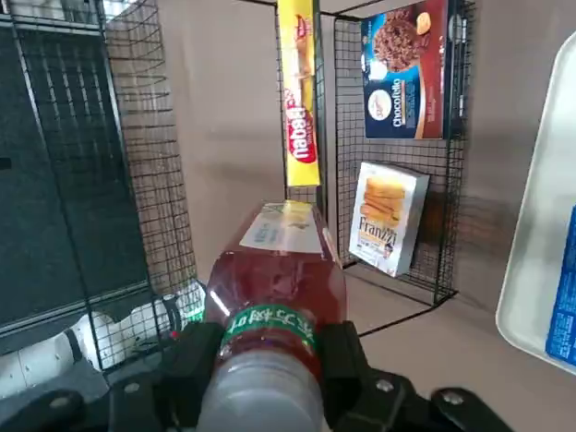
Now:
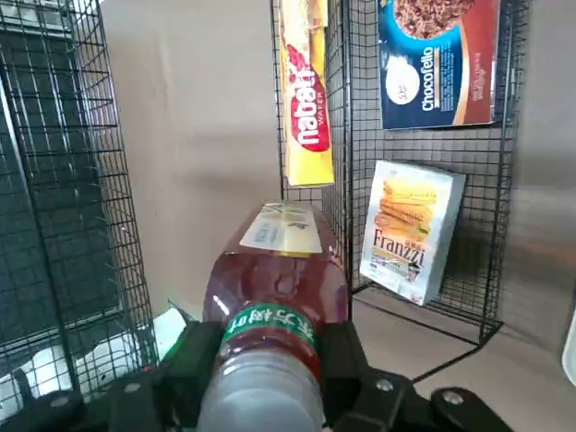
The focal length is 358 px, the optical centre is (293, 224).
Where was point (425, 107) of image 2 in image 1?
[395, 124]
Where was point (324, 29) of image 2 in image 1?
[312, 76]
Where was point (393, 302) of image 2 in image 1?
[374, 274]
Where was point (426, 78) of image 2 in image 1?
[396, 102]
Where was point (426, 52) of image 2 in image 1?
[395, 82]
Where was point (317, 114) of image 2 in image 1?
[306, 137]
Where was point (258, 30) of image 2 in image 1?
[270, 45]
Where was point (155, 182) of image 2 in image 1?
[178, 170]
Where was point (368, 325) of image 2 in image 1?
[357, 294]
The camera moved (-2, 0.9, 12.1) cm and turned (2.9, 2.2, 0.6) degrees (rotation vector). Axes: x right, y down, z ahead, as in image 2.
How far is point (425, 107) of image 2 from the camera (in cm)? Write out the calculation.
In image 1: (395, 124)
Lens distortion: small
Without the rotation = (395, 124) rotated by (-2.9, -2.2, -0.6) degrees = (378, 143)
Shift in x = 378 − 425 = -47 px
Pixels from centre = 378 − 293 = 85 px
Depth = (focal length × move right − pixels from centre × move ahead) ÷ shift = (358 × (-2) − 85 × 12.1) ÷ (-47) = (-716 − 1028.5) ÷ (-47) = -1744.5 ÷ (-47) = 37.1 cm
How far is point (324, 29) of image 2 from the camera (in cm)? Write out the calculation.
In image 1: (312, 76)
Lens distortion: small
Without the rotation = (312, 76) rotated by (-2.9, -2.2, -0.6) degrees = (297, 97)
Shift in y = 97 − 29 = 68 px
Pixels from centre = 97 − 224 = -127 px
Depth = (focal length × move down − pixels from centre × move ahead) ÷ shift = (358 × 0.9 − (-127) × 12.1) ÷ 68 = (322.2 − (-1536.7)) ÷ 68 = 1858.9 ÷ 68 = 27.3 cm
